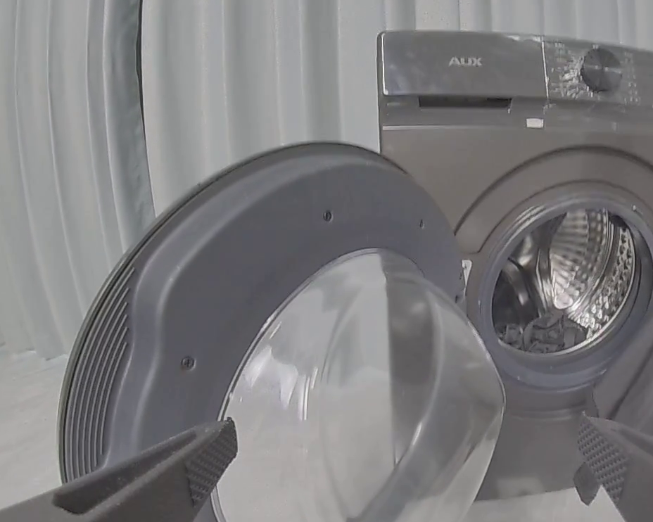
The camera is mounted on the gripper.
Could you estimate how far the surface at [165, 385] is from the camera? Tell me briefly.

The surface at [165, 385] appears at a camera distance of 185 mm.

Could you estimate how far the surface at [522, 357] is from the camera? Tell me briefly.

The surface at [522, 357] appears at a camera distance of 582 mm.

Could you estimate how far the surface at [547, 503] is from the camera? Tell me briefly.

The surface at [547, 503] appears at a camera distance of 591 mm.

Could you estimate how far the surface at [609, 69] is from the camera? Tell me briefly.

The surface at [609, 69] appears at a camera distance of 344 mm.

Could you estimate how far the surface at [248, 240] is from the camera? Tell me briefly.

The surface at [248, 240] appears at a camera distance of 211 mm.

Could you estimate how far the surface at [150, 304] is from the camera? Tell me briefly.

The surface at [150, 304] appears at a camera distance of 182 mm.

